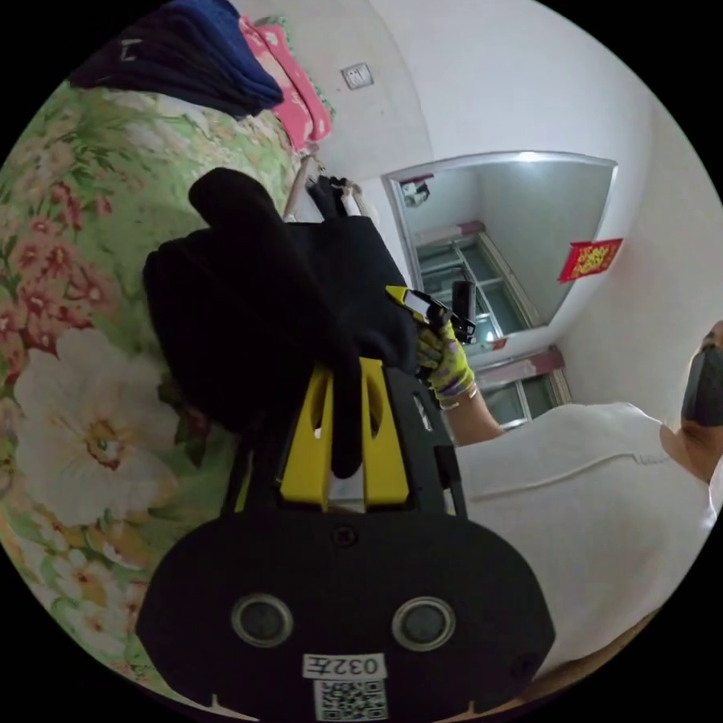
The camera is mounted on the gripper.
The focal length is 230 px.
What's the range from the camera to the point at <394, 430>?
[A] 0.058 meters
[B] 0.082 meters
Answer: [B]
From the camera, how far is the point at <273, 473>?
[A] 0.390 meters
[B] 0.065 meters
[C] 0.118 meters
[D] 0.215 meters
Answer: [B]
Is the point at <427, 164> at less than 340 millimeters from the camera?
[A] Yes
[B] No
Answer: [B]
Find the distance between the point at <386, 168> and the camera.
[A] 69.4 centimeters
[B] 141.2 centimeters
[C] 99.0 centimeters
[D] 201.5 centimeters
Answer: [A]
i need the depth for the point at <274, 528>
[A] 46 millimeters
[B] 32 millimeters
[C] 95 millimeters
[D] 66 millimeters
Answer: [A]
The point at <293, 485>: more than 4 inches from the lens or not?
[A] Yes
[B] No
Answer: [B]
